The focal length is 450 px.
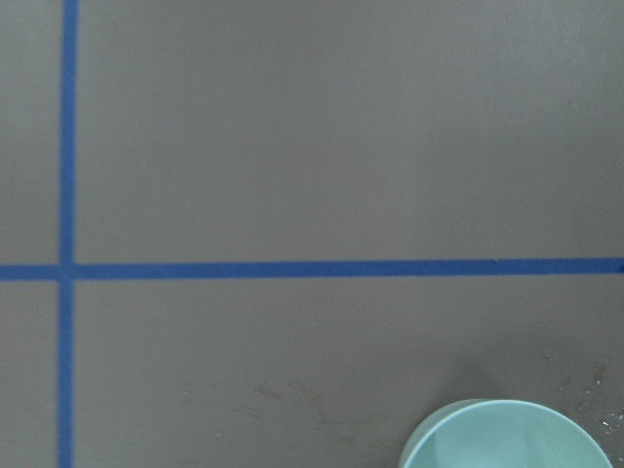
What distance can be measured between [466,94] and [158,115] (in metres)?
0.20

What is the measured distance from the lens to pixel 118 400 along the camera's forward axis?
280 mm

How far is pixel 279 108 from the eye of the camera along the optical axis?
0.29 metres

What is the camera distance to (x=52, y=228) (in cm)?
28.7

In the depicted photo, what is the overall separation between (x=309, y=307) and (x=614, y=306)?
0.19m

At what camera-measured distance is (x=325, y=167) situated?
0.955 ft

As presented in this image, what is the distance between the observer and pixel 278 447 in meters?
0.28

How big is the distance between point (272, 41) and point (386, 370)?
0.733ft

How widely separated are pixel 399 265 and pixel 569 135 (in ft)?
0.46

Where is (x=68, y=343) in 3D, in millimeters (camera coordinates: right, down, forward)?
(-152, 67, 282)

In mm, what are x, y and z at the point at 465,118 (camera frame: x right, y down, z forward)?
(100, -77, 295)

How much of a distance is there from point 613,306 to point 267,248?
8.80 inches

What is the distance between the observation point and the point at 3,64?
293 mm

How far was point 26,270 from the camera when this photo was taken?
285mm

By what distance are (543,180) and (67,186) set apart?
30.6cm

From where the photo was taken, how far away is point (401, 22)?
0.30 meters

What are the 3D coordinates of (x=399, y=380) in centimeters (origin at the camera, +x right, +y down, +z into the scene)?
(5.4, 9.0, 28.3)

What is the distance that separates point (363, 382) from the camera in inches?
11.11
